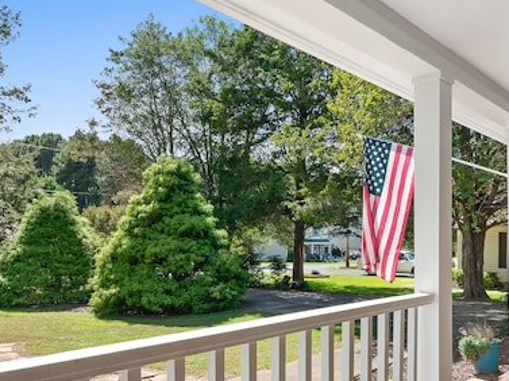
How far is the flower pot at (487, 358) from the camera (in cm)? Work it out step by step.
Opposite edges: (493, 339), (493, 374)
Physical span ≈ 34.5 cm
Span in pixels = 374 - 339 = 35 px
Focal length ≈ 470 px
Depth = focal length * physical span / span in pixels = 470 * 34.5 / 35 = 463.3 cm
